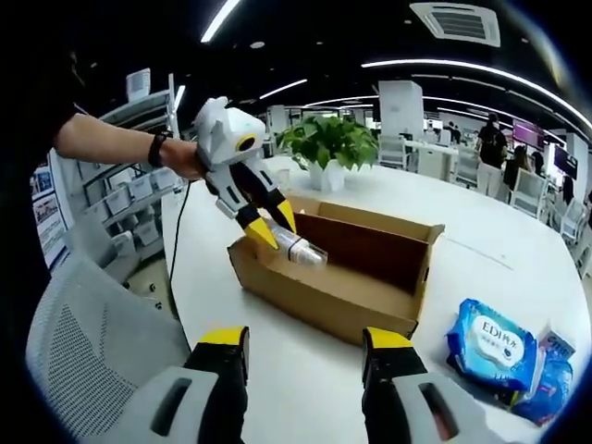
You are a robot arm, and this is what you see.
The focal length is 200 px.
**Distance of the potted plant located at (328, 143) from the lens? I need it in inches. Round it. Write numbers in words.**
Twenty-four inches.

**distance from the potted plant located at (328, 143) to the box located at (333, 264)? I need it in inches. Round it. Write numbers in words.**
Eighteen inches.

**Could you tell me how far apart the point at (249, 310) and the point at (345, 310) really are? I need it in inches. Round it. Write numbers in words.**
Seven inches.

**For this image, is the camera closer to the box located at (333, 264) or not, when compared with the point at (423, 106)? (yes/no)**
Yes.

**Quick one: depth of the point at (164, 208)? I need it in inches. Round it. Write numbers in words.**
Thirty-four inches.

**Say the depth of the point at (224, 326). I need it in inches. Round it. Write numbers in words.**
Eleven inches.

